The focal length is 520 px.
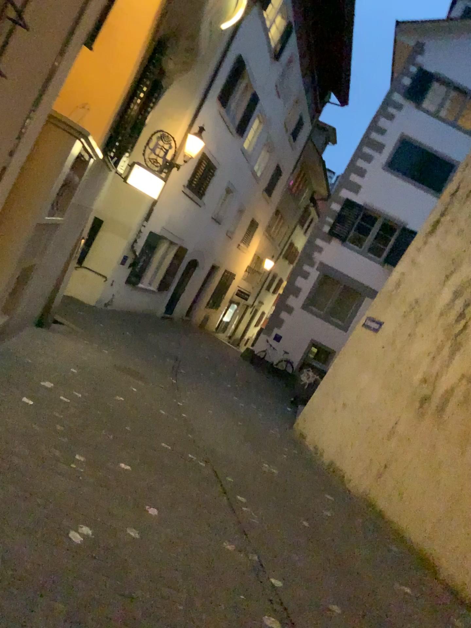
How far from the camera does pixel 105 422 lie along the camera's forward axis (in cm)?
487

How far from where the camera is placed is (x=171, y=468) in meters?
4.61

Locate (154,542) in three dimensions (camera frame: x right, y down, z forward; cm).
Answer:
(-47, 136, 305)

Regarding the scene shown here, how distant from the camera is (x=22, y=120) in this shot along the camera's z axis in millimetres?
2562

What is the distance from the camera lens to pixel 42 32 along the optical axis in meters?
2.38

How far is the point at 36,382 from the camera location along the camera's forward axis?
4910 mm

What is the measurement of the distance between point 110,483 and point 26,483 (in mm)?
746

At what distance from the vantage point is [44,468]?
3.24m

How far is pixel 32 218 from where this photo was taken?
453cm

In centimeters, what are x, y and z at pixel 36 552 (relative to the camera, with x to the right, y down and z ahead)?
(-88, 108, 232)

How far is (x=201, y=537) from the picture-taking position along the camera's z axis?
11.4 feet

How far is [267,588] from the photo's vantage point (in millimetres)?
3203

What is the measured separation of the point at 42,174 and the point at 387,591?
14.2ft

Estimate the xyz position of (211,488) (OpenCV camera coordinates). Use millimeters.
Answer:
(-213, 1609, 4664)
